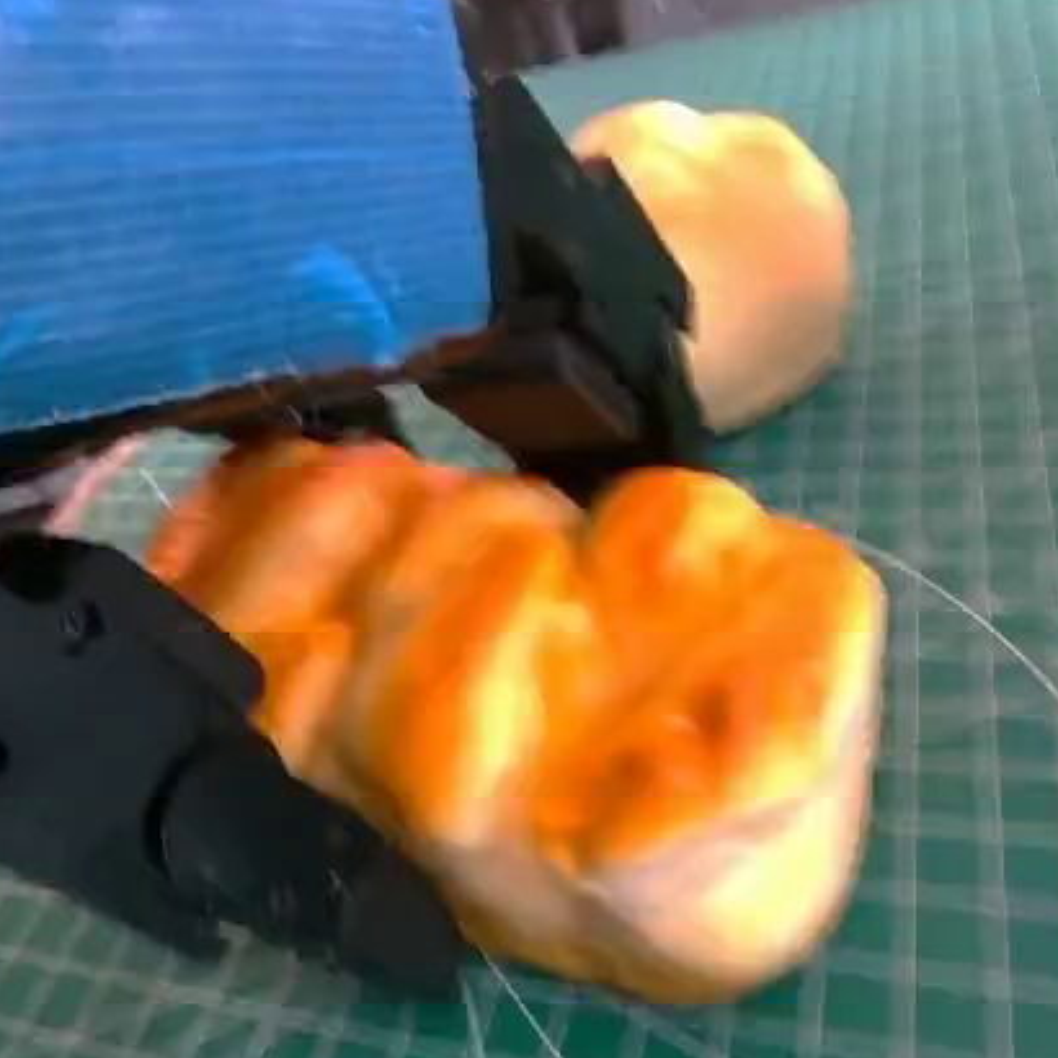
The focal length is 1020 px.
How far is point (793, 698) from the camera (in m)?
0.101
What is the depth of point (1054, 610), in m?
0.137
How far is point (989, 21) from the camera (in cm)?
28.2
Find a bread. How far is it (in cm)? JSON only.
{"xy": [744, 207], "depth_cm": 16.1}
